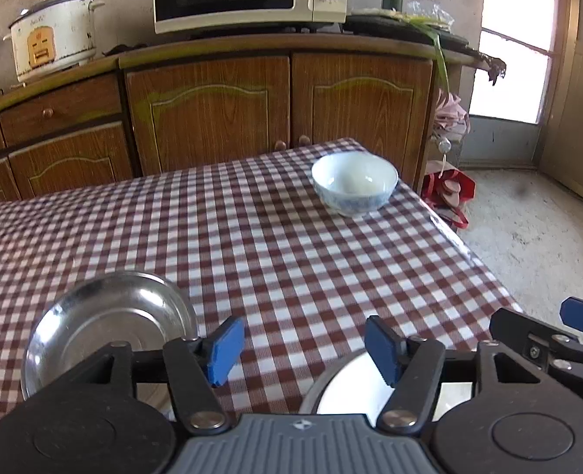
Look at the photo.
The depth at the surface at (153, 453) is 47 millimeters.
Depth-wise, of the surface at (535, 377) and the surface at (70, 259), the nearer is the surface at (535, 377).
Weighing the surface at (108, 54) against the surface at (186, 30) for camera distance, the nearer is the surface at (186, 30).
The estimated distance from the surface at (507, 387) to the surface at (200, 61) is 710 millimeters.
Of the surface at (200, 61) and the surface at (507, 387), the camera is closer to the surface at (507, 387).
The surface at (535, 377) lies at a distance from the surface at (153, 453) of about 96 millimeters.
